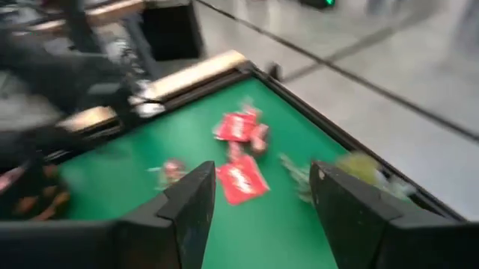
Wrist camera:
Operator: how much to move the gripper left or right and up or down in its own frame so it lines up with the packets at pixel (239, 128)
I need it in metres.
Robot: left by 0.008m; down by 0.115m
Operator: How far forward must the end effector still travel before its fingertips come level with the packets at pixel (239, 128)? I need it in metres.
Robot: 0.392m
